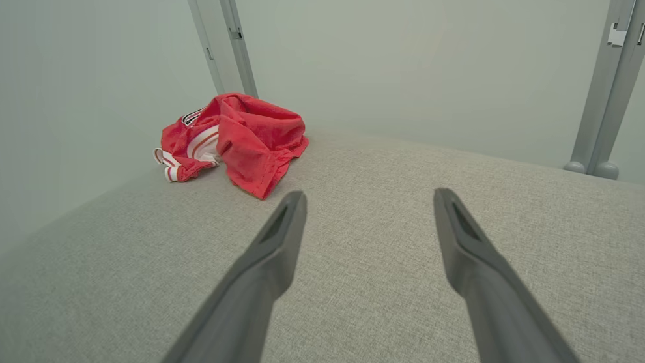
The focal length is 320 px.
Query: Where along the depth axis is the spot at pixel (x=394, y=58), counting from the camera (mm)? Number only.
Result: 730
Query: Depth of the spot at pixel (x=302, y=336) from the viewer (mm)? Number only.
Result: 232
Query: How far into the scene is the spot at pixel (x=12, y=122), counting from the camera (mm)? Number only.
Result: 682
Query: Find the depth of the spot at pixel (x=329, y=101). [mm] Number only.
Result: 921
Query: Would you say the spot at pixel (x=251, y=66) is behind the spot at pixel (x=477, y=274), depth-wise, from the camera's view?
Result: Yes.
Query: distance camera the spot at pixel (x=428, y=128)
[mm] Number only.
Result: 757
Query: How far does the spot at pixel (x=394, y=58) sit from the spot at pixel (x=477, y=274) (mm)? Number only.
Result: 739
